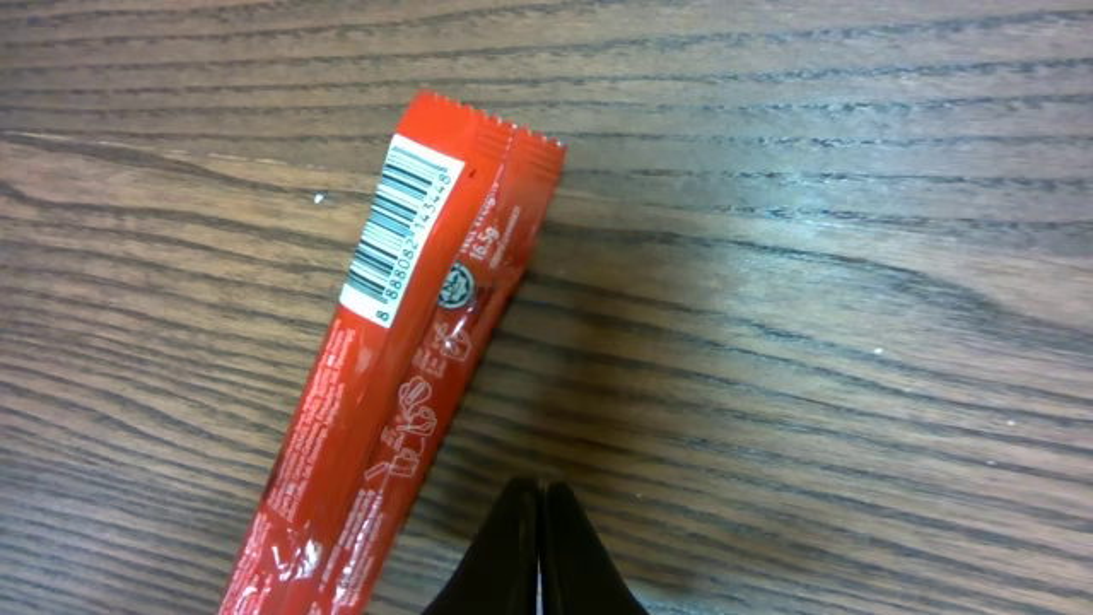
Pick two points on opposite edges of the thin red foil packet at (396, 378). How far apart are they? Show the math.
Actual size ≈ 2.7 cm
Edges: (321, 351), (457, 401)
Size in pixels = √((457 − 321)² + (401 − 351)²) = 145 px
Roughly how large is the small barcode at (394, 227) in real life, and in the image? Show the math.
Actual size ≈ 3.2 cm
Edges: (358, 313), (429, 148)
Size in pixels = √((429 − 358)² + (313 − 148)²) = 180 px
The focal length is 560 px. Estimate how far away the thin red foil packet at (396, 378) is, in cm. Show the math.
Depth = focal length × actual size ÷ size in pixels = 560 × 2.7 ÷ 145 = 10.4 cm
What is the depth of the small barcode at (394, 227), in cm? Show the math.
Depth = focal length × actual size ÷ size in pixels = 560 × 3.2 ÷ 180 = 10.0 cm
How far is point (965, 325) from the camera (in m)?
0.093
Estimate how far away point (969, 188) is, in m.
0.092
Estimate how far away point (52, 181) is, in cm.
12.4
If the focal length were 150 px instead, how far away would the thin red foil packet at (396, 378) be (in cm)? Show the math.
Depth = focal length × actual size ÷ size in pixels = 150 × 2.7 ÷ 145 = 2.8 cm
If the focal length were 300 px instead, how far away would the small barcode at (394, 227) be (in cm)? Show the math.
Depth = focal length × actual size ÷ size in pixels = 300 × 3.2 ÷ 180 = 5.3 cm
